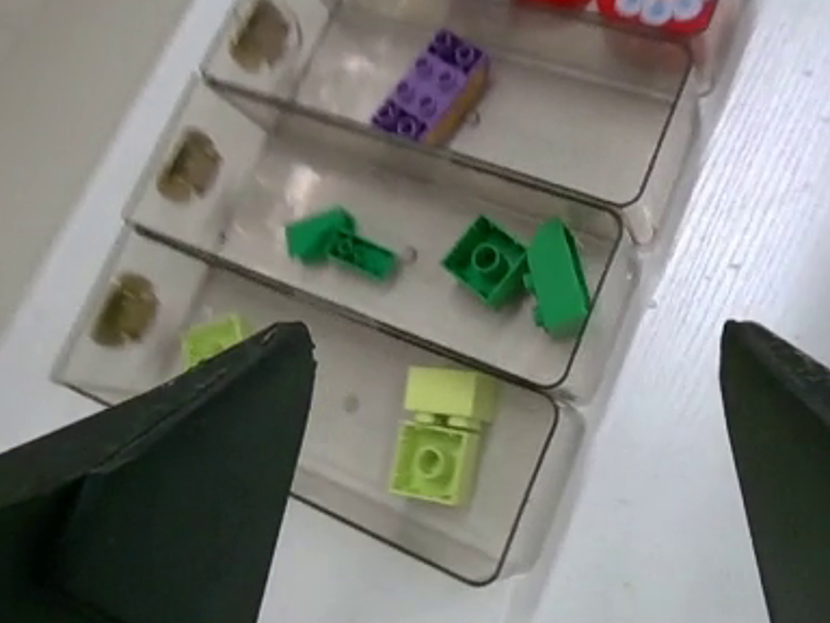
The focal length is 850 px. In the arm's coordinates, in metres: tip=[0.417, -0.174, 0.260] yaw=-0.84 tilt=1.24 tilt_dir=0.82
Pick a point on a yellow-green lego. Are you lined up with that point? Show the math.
Yellow-green lego: pixel (446, 396)
Where the gripper would land if lowered vertically: (677, 461)
Error right in the picture ≈ -0.094 m
Error up in the picture ≈ 0.028 m
Picture right, in the arm's axes = (cos(yaw), sin(yaw)) = (cos(-0.84), sin(-0.84)) = (0.667, -0.745)
Picture up, in the arm's axes = (-sin(yaw), cos(yaw)) = (0.745, 0.667)
Move = error right * picture right + error up * picture up = -0.094 * (0.667, -0.745) + 0.028 * (0.745, 0.667) = (-0.042, 0.089) m
New position = tip + move = (0.417, -0.174) + (-0.042, 0.089) = (0.375, -0.085) m
Length of the move = sqrt((-0.042)^2 + 0.089^2) = 0.098 m
Lined up (within 0.02 m)? 0.098 >= 0.02, so no
